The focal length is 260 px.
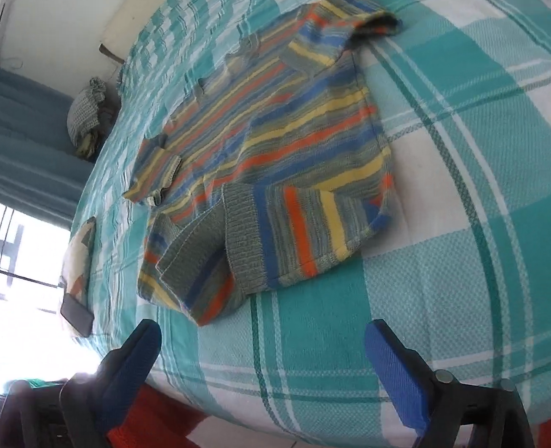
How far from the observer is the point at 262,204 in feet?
0.625

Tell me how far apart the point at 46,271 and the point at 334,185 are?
7.955 feet

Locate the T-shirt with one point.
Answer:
(279, 128)

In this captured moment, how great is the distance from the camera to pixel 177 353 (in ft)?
0.825

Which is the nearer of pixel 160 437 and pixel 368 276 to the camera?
pixel 368 276

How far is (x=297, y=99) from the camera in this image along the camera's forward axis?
0.239 metres

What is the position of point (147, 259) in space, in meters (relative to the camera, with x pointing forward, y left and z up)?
(0.307, 0.167, -0.044)

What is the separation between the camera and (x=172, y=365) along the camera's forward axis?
0.855 ft

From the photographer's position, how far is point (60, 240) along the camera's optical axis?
167.2 cm

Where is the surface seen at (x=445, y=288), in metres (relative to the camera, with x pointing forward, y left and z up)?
(0.118, -0.095, -0.033)

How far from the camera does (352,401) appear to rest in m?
0.132

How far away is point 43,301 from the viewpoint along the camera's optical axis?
1.465 metres

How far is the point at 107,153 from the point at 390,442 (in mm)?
1480

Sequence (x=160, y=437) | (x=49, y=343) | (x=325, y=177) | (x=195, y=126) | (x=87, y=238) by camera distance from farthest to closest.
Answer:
(x=49, y=343), (x=87, y=238), (x=195, y=126), (x=160, y=437), (x=325, y=177)

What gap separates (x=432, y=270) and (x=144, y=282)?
32.0 cm

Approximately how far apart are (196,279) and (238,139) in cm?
16.5

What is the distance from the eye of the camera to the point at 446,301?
11.5 centimetres

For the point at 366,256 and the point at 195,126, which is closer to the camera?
the point at 366,256
